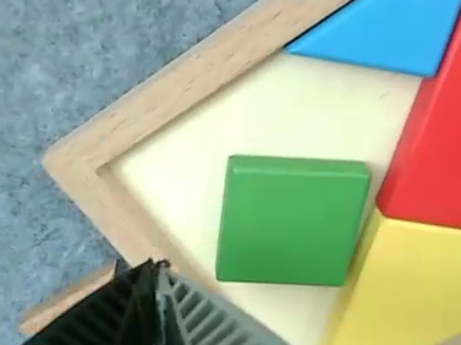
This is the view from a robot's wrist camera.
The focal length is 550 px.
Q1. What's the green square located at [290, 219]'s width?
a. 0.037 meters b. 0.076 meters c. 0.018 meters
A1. a

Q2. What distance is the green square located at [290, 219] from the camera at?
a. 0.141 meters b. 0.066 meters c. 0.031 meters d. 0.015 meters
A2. a

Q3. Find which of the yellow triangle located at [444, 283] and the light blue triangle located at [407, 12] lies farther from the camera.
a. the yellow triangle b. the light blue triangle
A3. a

